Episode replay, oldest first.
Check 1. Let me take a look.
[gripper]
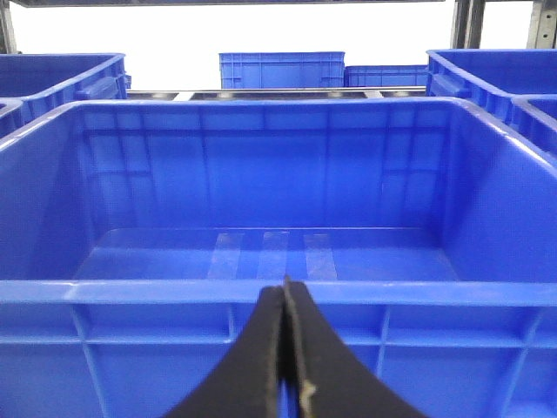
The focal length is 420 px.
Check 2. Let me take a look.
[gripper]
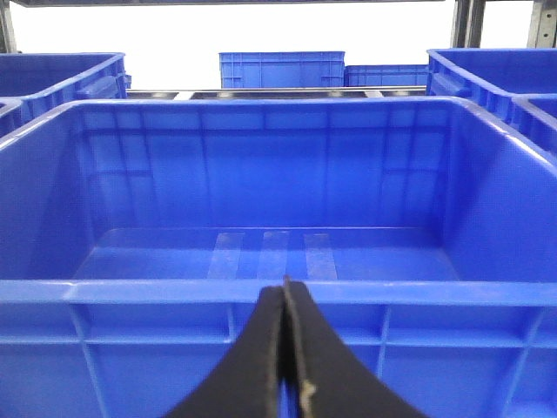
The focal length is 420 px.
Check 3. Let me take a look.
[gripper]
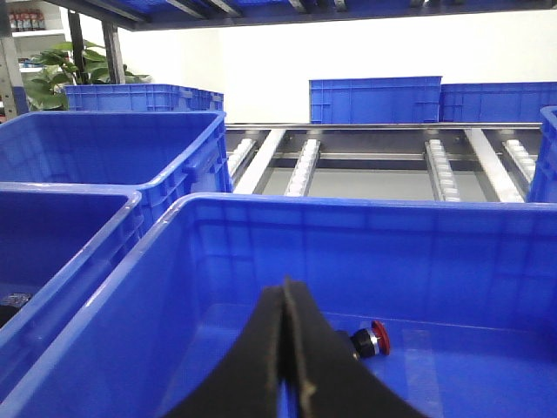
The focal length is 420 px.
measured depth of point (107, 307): 0.338 m
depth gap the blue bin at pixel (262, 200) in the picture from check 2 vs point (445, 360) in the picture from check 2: 0.291 m
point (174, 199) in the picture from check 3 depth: 0.572 m
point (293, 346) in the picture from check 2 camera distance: 0.086 m
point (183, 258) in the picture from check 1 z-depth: 0.461 m
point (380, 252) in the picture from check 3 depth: 0.458 m
